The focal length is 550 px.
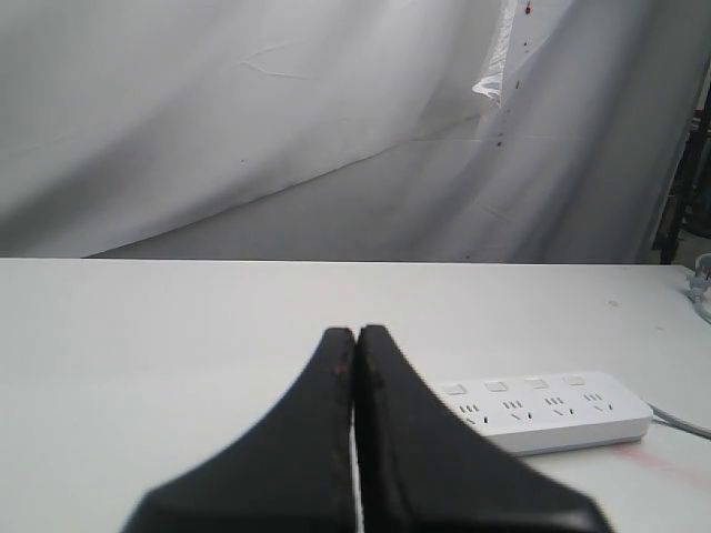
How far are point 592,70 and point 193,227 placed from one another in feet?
2.46

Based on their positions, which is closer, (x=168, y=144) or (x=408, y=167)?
(x=168, y=144)

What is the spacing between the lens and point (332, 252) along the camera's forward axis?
37.16 inches

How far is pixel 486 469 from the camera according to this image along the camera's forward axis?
6.2 centimetres

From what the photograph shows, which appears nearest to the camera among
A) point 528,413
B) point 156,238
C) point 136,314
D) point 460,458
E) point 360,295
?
point 460,458

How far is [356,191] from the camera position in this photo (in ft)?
3.00

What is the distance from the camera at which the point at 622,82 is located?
103.2cm

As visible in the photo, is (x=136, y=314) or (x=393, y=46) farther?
(x=393, y=46)

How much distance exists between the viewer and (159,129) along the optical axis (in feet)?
2.50

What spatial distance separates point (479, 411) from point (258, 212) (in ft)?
1.72

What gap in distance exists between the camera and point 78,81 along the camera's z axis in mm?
705

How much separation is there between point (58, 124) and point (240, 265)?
0.30 m

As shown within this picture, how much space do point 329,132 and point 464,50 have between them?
260 mm

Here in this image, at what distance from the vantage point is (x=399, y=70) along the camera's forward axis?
0.86 metres

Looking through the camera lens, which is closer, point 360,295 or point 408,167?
point 360,295

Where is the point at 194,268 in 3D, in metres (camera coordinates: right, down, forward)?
(-0.198, 0.033, 0.684)

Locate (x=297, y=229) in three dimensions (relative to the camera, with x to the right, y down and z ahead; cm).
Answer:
(-9.3, -2.1, 90.3)

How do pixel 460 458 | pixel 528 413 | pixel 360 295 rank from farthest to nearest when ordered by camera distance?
1. pixel 360 295
2. pixel 528 413
3. pixel 460 458

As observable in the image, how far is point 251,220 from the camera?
868mm

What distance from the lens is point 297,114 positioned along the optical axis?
827 mm

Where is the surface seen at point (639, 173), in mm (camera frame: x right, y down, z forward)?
(586, -139, 1131)

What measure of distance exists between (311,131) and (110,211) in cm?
31.4

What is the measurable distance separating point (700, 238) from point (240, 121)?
3.476 ft
